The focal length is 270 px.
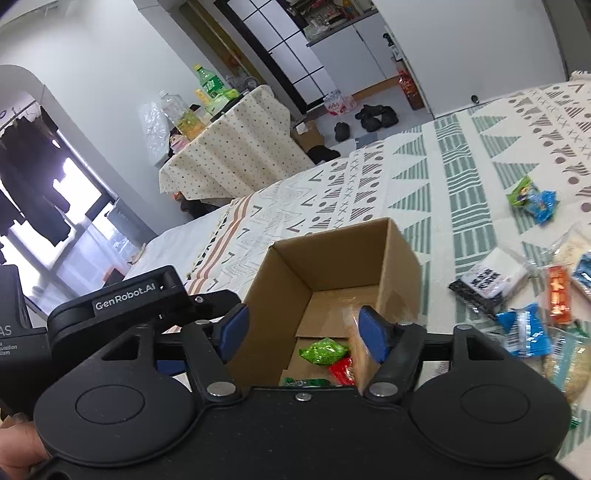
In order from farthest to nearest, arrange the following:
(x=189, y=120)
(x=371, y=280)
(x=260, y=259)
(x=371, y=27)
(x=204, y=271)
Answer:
(x=371, y=27) > (x=189, y=120) > (x=204, y=271) > (x=260, y=259) > (x=371, y=280)

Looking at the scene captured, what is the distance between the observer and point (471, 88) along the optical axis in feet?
3.572

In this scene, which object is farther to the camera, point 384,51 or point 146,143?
point 384,51

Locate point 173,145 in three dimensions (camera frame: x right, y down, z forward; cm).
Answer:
(-56.3, -42.1, 104.4)

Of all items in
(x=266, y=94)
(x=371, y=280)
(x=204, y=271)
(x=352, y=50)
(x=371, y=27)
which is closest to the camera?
(x=371, y=280)

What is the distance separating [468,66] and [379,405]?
1.574 meters

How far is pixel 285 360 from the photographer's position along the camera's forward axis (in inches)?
11.85

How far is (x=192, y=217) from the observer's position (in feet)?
5.567

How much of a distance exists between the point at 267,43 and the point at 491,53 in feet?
8.470

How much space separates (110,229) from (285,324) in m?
2.839

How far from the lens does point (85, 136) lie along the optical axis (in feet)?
3.962

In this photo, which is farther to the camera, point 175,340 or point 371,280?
point 371,280

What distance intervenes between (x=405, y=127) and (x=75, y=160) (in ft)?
10.132

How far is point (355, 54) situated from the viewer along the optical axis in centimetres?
208.5

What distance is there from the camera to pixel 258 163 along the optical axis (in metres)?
0.951

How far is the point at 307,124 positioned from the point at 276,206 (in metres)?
1.691

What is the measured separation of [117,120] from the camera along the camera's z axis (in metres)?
1.374

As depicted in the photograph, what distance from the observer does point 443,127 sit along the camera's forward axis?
46.3cm

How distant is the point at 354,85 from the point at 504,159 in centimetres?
247.1

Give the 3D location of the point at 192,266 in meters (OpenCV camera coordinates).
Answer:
(-0.305, 0.066, 0.720)

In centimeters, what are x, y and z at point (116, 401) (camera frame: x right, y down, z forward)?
(-4.1, 3.5, 4.2)

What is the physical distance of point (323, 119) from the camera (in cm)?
254.4

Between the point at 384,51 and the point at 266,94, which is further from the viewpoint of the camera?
the point at 384,51
